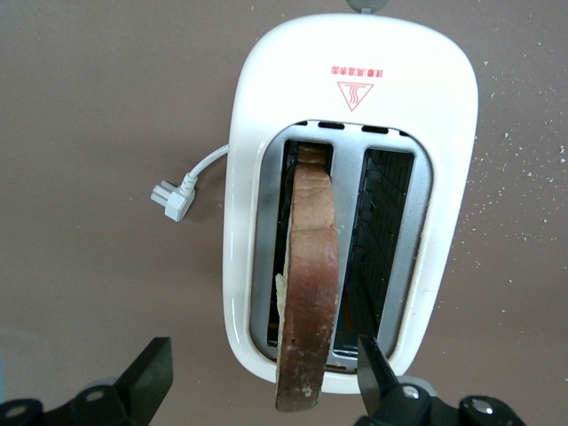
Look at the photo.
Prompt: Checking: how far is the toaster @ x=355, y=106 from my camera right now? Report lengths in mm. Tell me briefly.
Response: Roughly 165 mm from the viewpoint.

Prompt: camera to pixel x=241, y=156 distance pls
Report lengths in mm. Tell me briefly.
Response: Roughly 179 mm.

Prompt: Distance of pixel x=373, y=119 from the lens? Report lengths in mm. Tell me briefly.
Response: Looks like 167 mm.

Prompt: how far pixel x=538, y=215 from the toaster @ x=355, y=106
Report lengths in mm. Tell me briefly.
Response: Around 277 mm.

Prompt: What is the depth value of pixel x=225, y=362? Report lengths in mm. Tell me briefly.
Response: 420 mm or so.

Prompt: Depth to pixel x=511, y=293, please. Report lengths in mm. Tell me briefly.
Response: Estimated at 361 mm.

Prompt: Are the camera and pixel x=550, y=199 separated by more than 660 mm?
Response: No.

